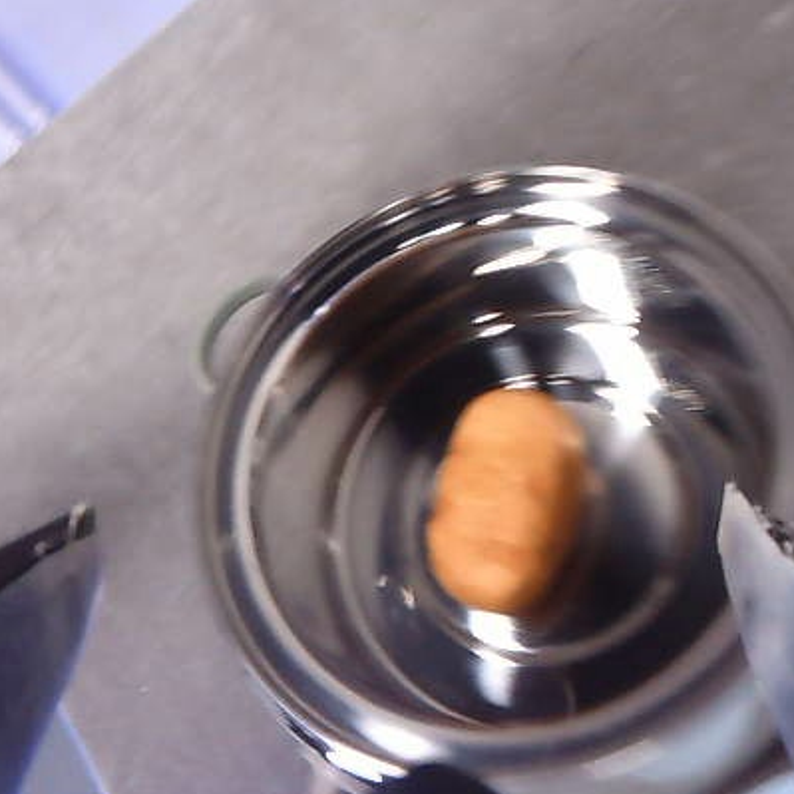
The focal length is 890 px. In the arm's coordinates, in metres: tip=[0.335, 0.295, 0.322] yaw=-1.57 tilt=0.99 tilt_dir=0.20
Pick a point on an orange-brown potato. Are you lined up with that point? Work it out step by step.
Orange-brown potato: at (508, 498)
Where the gripper would land if lowered straight down: (571, 757)
Gap right in the image ≈ -0.019 m
Gap up in the image ≈ 0.096 m
Image right, in the arm's axes = (cos(yaw), sin(yaw)) = (cos(-1.57), sin(-1.57)) = (0.001, -1.000)
Image up, in the arm's axes = (-sin(yaw), cos(yaw)) = (1.000, 0.001)
Move = gap right * image right + gap up * image up = -0.019 * (0.001, -1.000) + 0.096 * (1.000, 0.001) = (0.096, 0.019) m
New position = tip + move = (0.335, 0.295) + (0.096, 0.019) = (0.431, 0.314) m
Length of the move = sqrt(0.096^2 + 0.019^2) = 0.098 m
Lined up (within 0.02 m)? 0.098 >= 0.02, so no
